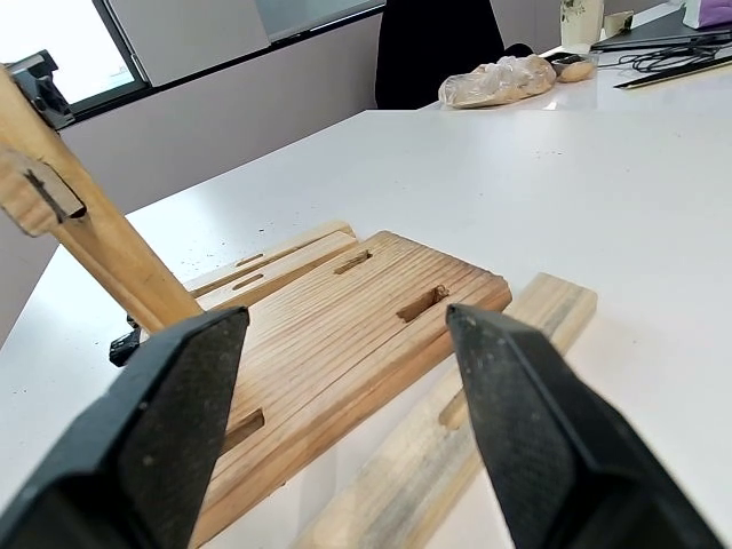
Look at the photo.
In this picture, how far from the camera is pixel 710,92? 405 millimeters
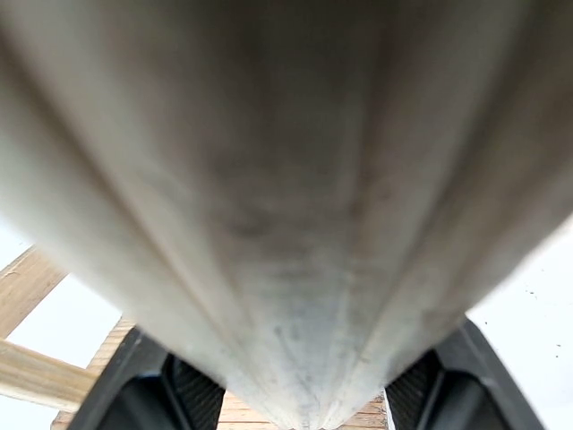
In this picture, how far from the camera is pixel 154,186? 46 millimeters
